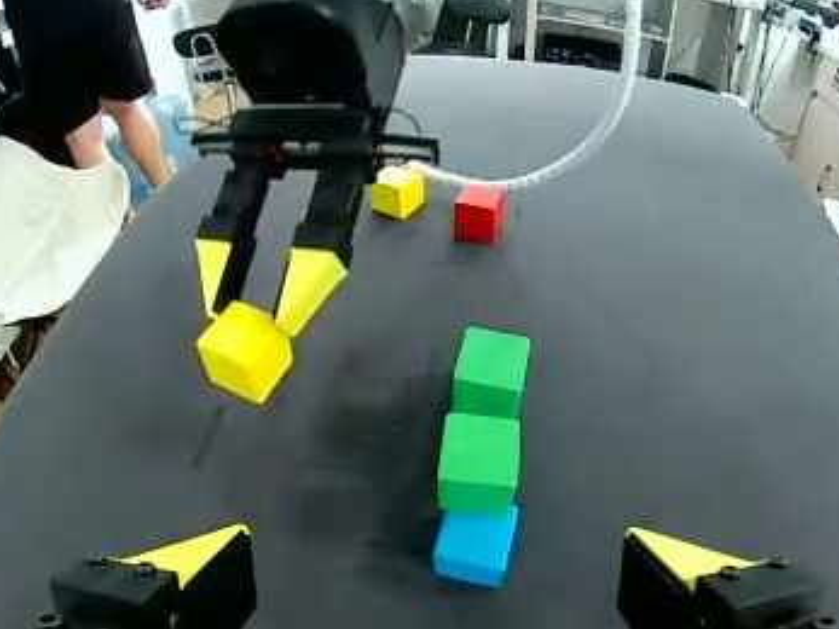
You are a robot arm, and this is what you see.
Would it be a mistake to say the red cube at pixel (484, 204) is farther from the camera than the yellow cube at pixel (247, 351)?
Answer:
No
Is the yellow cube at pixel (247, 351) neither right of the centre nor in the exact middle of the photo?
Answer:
Yes
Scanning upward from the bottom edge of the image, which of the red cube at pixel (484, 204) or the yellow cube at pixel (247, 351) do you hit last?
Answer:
The red cube
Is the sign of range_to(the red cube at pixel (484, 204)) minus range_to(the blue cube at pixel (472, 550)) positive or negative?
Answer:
Positive
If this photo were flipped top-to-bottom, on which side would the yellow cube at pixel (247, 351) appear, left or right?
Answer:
Left
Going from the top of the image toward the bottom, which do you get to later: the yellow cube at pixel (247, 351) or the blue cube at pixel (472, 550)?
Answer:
The blue cube
